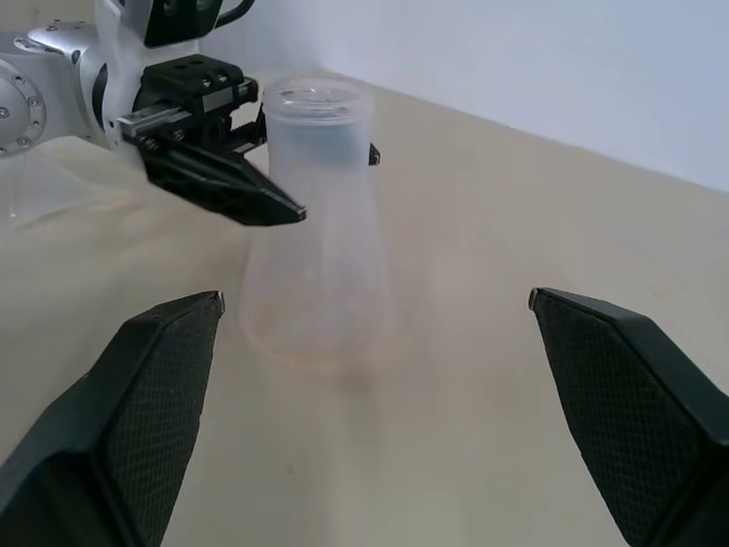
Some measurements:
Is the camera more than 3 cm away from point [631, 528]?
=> Yep.
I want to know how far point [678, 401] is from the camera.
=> Roughly 5.9 cm.
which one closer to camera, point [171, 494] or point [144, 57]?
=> Point [171, 494].
